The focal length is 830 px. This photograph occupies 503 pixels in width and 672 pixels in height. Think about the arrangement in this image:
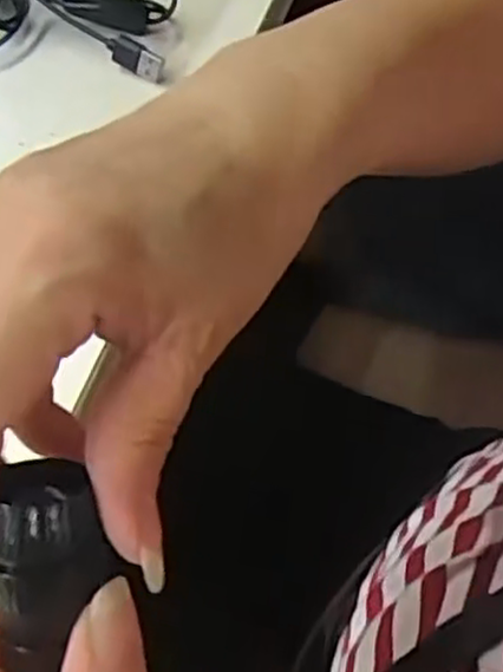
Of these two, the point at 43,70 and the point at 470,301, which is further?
the point at 470,301

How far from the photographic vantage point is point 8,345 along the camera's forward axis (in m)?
0.17

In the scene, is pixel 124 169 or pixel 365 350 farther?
pixel 365 350

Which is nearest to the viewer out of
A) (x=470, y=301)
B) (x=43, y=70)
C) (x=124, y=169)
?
(x=124, y=169)

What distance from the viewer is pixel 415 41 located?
243 mm

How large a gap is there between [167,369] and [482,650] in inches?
5.68

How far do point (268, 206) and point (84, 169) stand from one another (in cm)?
4.5

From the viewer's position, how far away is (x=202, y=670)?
0.81m

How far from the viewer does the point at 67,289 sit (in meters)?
0.17

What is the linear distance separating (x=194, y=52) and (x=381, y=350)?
34.8 centimetres

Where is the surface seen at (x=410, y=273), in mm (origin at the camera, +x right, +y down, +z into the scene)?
(125, -51, 665)

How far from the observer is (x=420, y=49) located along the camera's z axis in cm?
24.2

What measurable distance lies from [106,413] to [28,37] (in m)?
0.29

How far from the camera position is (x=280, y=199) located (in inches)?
7.92

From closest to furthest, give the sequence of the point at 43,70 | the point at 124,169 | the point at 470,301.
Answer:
the point at 124,169, the point at 43,70, the point at 470,301

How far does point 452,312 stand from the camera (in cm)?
68.0

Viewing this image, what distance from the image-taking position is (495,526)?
30.3 centimetres

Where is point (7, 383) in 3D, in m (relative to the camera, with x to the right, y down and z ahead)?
(-0.049, 0.009, 0.167)

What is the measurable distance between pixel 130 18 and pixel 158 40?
18mm

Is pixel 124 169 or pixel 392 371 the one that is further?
pixel 392 371

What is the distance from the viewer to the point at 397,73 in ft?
0.75

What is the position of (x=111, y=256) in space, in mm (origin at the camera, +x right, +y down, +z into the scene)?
(-29, -16, 170)
